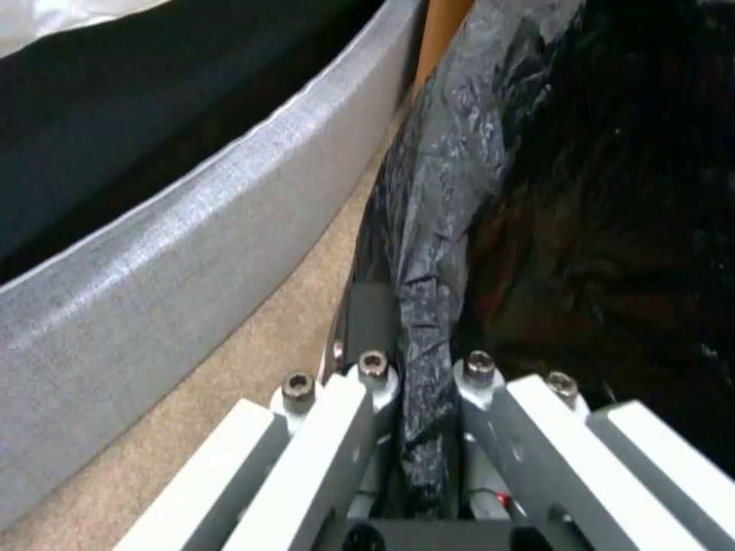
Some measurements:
1. What's the depth of the surface at <34, 512> in this frame? Answer in cm.
about 38.3 cm
2. How far does the camera sit from the surface at <50, 121>? Answer in cm.
about 25.9 cm
3. Depth estimate for the surface at <591, 455>, please. Answer in cm.
about 6.7 cm
4. What is the depth value of the surface at <222, 206>? Answer in cm.
about 38.6 cm
5. Estimate how far from the lens the surface at <302, 402> is. Answer in cm.
about 8.8 cm
6. how far apart the surface at <591, 455> and the surface at <222, 206>
Answer in cm.
about 38.0 cm
7. What's the camera depth reading for the surface at <84, 368>? Answer in cm.
about 34.1 cm
